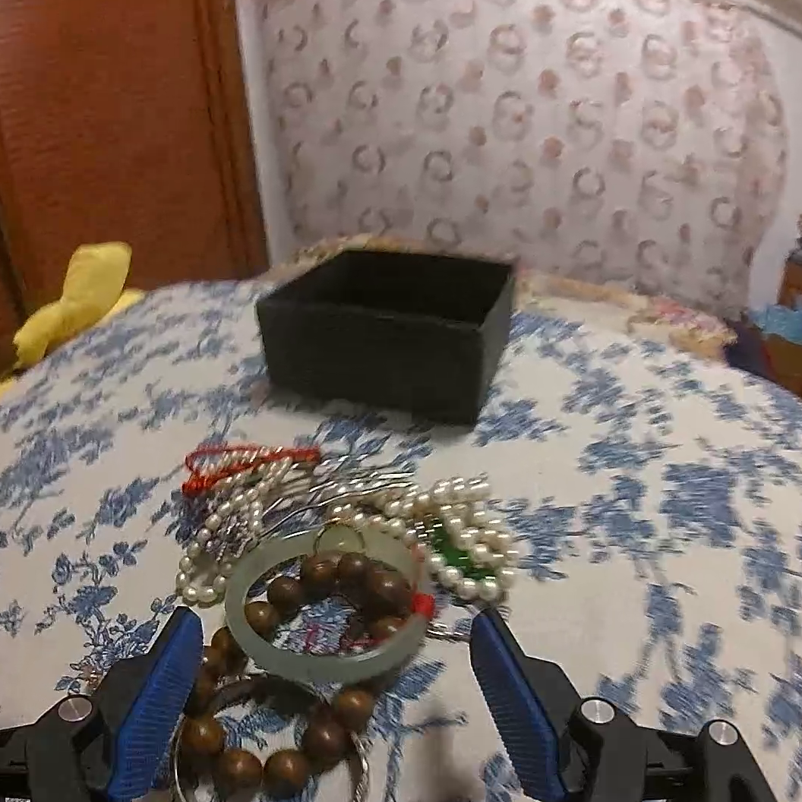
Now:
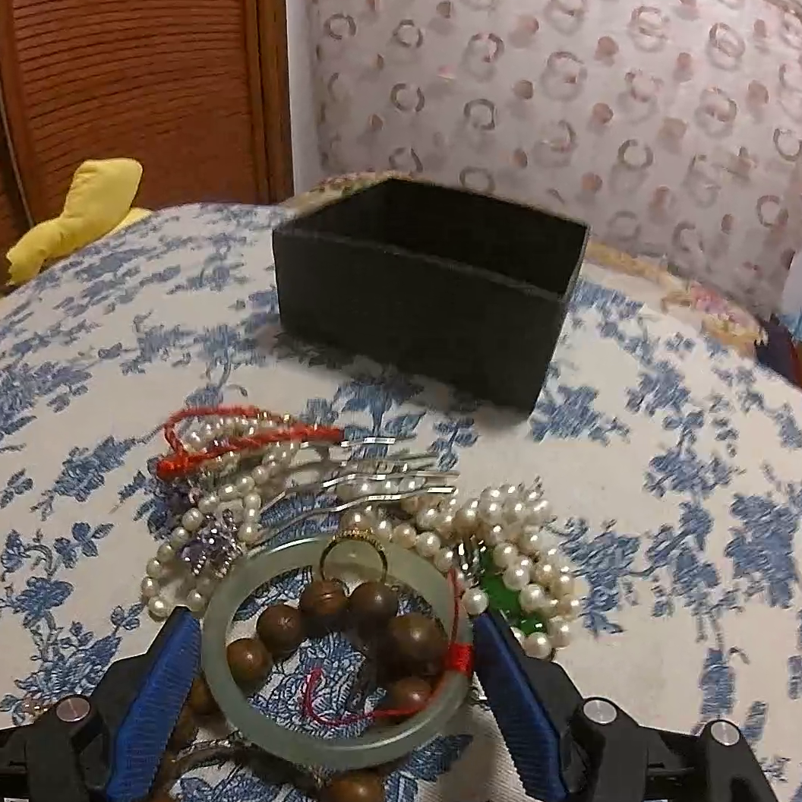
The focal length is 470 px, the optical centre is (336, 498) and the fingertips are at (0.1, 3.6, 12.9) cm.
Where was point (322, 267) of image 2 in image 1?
[298, 331]
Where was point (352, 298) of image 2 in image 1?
[323, 352]
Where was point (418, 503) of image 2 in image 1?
[384, 497]
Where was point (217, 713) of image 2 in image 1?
[241, 656]
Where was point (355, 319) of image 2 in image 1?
[328, 369]
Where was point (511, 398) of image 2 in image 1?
[459, 417]
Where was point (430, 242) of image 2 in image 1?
[383, 299]
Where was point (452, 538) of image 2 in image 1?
[412, 519]
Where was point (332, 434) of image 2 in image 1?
[314, 452]
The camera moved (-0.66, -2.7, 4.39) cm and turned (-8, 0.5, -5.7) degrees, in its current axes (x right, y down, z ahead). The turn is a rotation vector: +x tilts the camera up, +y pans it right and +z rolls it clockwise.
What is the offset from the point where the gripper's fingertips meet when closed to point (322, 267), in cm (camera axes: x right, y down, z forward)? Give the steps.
In image 1: (298, 331)
Lens distortion: too large to triangulate
Estimated depth ≈ 18.4 cm
Right of the camera ≈ -0.6 cm
Down from the camera ≈ -9.9 cm
Offset = (right, down, depth) - fingertips = (-0.6, -9.9, 18.4) - (0.1, 3.6, 12.9) = (-0.7, -13.5, 5.5) cm
Between the fingers? no
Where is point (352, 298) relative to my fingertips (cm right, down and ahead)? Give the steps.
In image 1: (323, 352)
Lens distortion: too large to triangulate
Estimated depth ≈ 18.9 cm
Right of the camera ≈ 0.7 cm
Down from the camera ≈ -8.6 cm
Offset = (right, down, depth) - fingertips = (0.7, -8.6, 18.9) - (0.1, 3.6, 12.9) = (0.6, -12.2, 6.0) cm
Between the fingers? no
